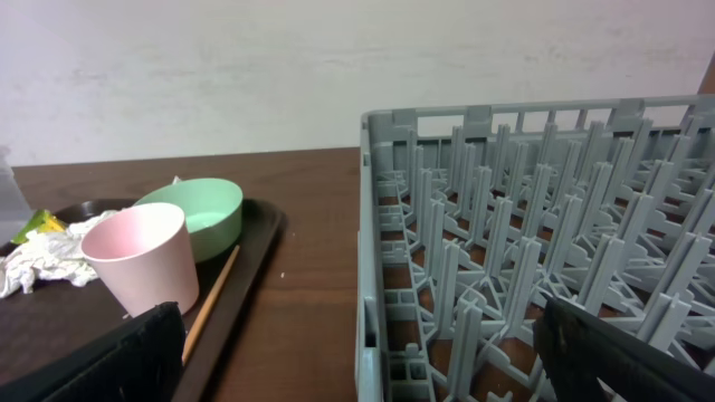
The mint green bowl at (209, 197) lies roughly 38.3 centimeters from the fingertips.
The pink cup lies roughly 28.7 centimeters from the fingertips.
